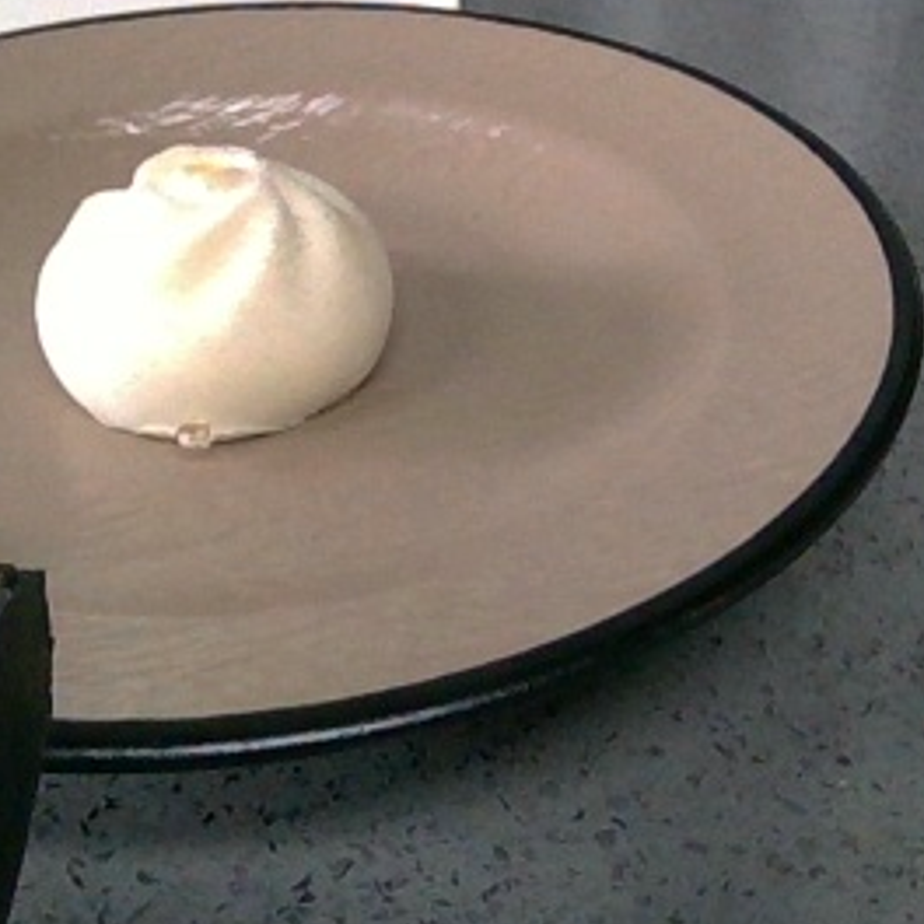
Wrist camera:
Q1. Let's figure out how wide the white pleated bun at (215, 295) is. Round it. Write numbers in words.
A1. Six centimetres

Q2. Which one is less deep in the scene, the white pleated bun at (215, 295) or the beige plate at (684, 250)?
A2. The white pleated bun

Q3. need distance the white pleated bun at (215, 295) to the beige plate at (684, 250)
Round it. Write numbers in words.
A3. Nine centimetres

